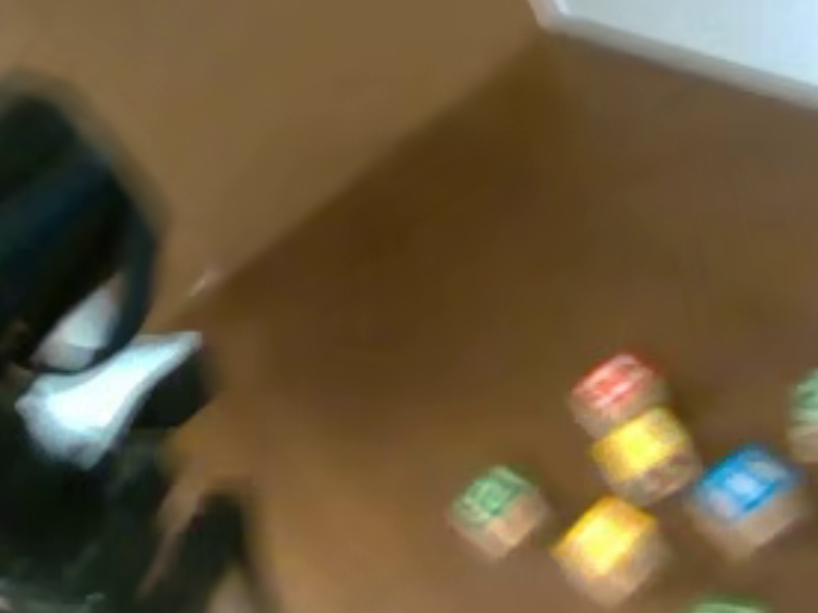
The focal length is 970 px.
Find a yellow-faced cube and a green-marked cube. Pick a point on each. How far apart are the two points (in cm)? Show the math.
Yellow-faced cube: at (612, 555), depth ≈ 50.1 cm
Green-marked cube: at (499, 510), depth ≈ 54.3 cm
Gap across the image ≈ 5.2 cm
Depth gap = 54.3 − 50.1 = 4.2 cm
Total distance = √(gap across the image² + depth gap²) = √(5.2² + 4.2²) = 6.7 cm
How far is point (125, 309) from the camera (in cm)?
29.5
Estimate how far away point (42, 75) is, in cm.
80.5
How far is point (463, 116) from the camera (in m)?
0.922
